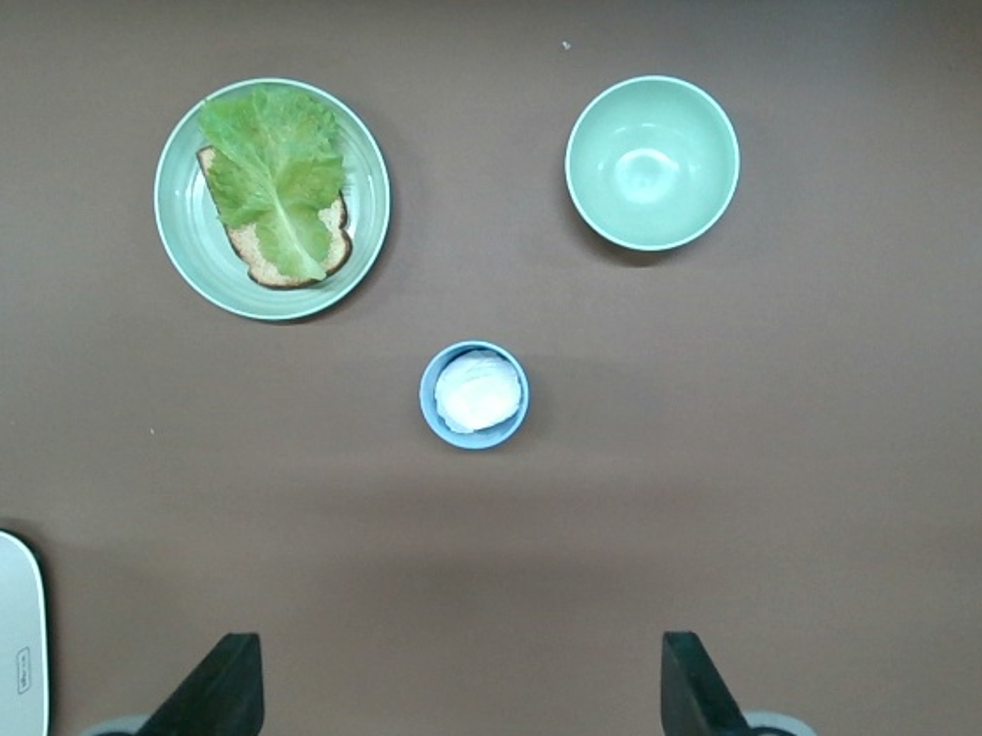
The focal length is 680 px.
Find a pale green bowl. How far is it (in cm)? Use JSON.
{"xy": [651, 160], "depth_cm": 56.7}
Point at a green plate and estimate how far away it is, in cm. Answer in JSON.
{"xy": [192, 233], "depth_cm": 57.8}
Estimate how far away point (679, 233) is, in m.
0.55
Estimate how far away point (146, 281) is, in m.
0.60
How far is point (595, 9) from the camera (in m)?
0.57
